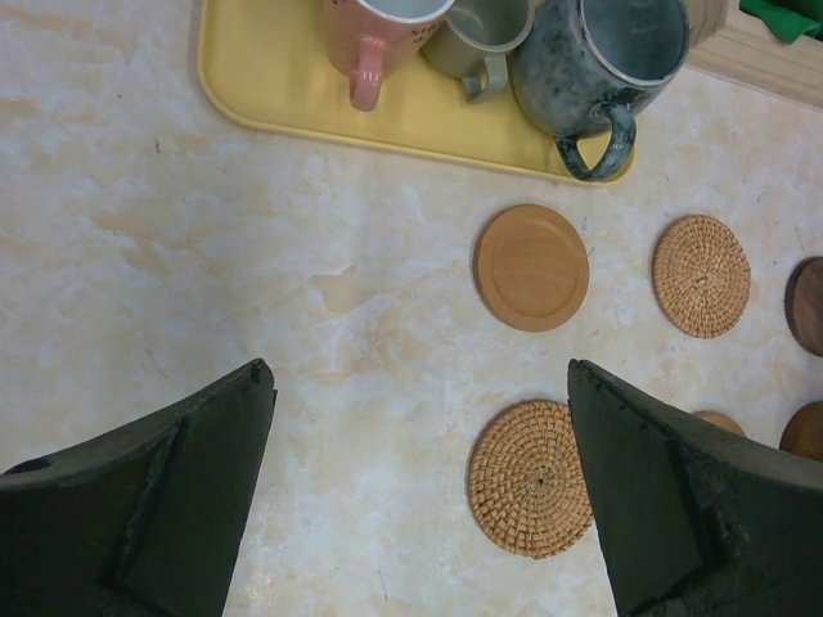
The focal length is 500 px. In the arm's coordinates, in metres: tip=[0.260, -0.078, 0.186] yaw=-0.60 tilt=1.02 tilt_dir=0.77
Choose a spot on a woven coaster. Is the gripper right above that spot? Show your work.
Woven coaster: at (530, 477)
Where the gripper would land: (342, 372)
Error right in the image ≈ 0.130 m
Error up in the image ≈ -0.072 m
Image right, in the arm's axes = (cos(yaw), sin(yaw)) = (cos(-0.60), sin(-0.60)) = (0.825, -0.565)
Image up, in the arm's axes = (-sin(yaw), cos(yaw)) = (0.565, 0.825)
Move = error right × image right + error up × image up = 0.130 × (0.825, -0.565) + (-0.072) × (0.565, 0.825) = (0.067, -0.133) m
Target = tip + move = (0.260, -0.078) + (0.067, -0.133) = (0.327, -0.211) m
Distance to move = √(0.067² + (-0.133)²) = 0.149 m
Lined up (within 0.02 m)? 0.149 ≥ 0.02, so no
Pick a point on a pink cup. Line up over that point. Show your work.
Pink cup: at (374, 39)
Where the gripper would land: (342, 372)
Error right in the image ≈ 0.003 m
Error up in the image ≈ 0.169 m
Image right, in the arm's axes = (cos(yaw), sin(yaw)) = (cos(-0.60), sin(-0.60)) = (0.825, -0.565)
Image up, in the arm's axes = (-sin(yaw), cos(yaw)) = (0.565, 0.825)
Move = error right × image right + error up × image up = 0.003 × (0.825, -0.565) + 0.169 × (0.565, 0.825) = (0.098, 0.138) m
Target = tip + move = (0.260, -0.078) + (0.098, 0.138) = (0.358, 0.060) m
Distance to move = √(0.098² + 0.138²) = 0.169 m
Lined up to begin with (within 0.02 m)? 0.169 ≥ 0.02, so no
